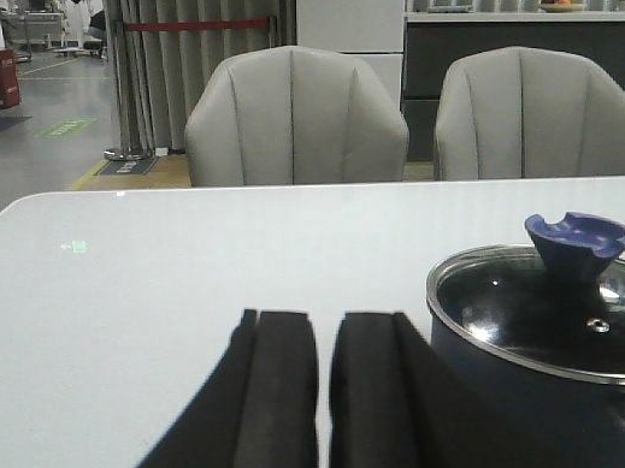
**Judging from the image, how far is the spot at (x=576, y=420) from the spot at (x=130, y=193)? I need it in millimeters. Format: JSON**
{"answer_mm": 687}

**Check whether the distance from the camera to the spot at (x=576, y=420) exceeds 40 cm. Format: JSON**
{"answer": false}

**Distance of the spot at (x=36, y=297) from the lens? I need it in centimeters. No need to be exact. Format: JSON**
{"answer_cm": 56}

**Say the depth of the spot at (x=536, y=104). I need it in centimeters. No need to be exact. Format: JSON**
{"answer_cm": 133}

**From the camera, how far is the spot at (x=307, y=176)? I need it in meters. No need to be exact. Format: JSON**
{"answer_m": 1.36}

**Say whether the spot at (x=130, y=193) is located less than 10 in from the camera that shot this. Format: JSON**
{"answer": false}

